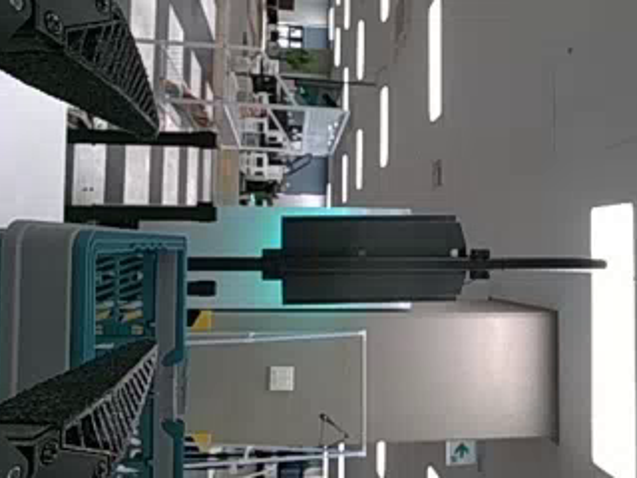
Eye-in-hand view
Depth comparison between the spot at pixel (365, 419) and the spot at pixel (162, 156): which is farther? That's the spot at pixel (162, 156).
How far off is the spot at pixel (162, 156) from the spot at pixel (353, 44)? Round it. 12 feet
Does the spot at pixel (532, 156) appear closer to the camera than the spot at pixel (411, 154) in this picture? yep
At what distance from the camera does the spot at pixel (353, 44) appear? Round it. Estimated at 21 feet.
